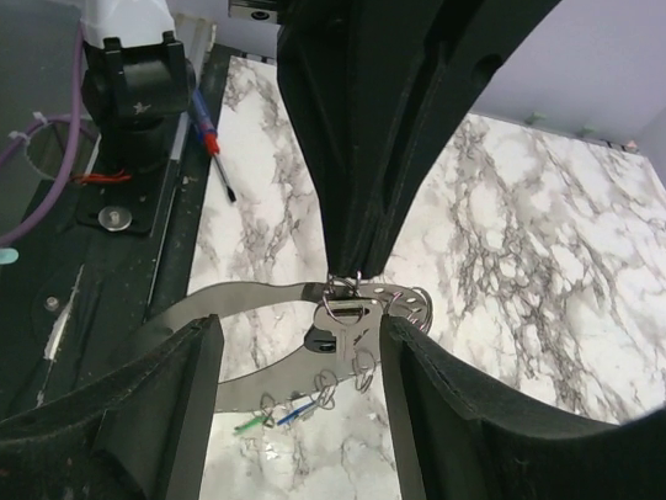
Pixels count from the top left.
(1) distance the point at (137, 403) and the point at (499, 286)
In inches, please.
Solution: 20.8 in.
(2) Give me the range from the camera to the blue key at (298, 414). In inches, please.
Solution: 15.8 in.
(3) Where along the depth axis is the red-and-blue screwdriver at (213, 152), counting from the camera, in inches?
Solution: 21.4 in.
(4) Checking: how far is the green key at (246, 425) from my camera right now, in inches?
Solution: 14.9 in.
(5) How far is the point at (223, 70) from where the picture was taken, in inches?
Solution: 25.7 in.
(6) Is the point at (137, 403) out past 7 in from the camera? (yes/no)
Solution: No.
